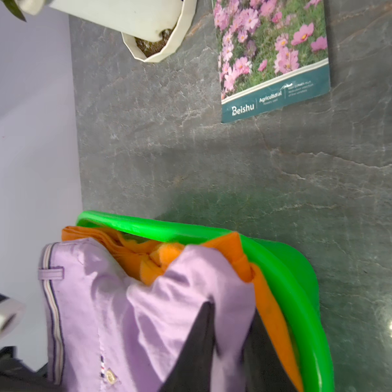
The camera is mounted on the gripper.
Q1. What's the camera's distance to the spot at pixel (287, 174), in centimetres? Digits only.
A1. 19.7

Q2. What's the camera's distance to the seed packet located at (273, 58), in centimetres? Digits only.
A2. 18.4

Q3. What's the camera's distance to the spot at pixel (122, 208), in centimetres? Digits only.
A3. 45.3

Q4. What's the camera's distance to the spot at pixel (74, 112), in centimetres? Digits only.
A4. 61.4

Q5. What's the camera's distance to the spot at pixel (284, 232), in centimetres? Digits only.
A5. 20.7

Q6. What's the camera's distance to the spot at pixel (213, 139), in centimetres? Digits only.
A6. 26.0

